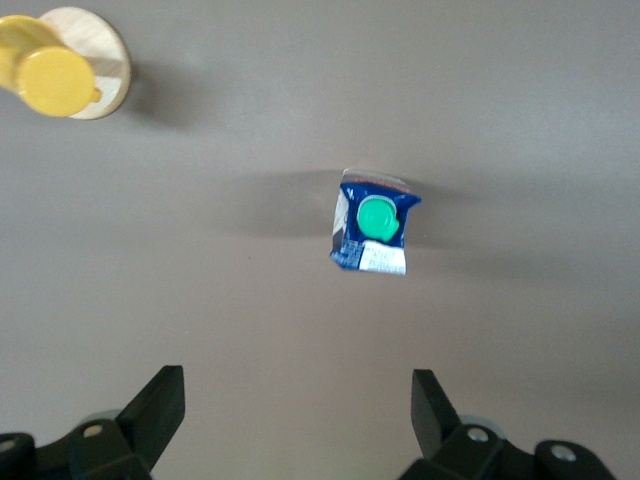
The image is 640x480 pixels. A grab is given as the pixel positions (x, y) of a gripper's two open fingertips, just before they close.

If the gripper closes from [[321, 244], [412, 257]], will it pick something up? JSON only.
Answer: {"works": true}

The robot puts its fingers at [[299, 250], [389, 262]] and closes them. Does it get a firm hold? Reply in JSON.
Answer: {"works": false, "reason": "finger_hits_object"}

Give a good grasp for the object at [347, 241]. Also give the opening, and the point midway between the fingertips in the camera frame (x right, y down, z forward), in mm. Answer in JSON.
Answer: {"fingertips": [[332, 218], [413, 229]], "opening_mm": 73, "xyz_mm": [44, -18, 347]}

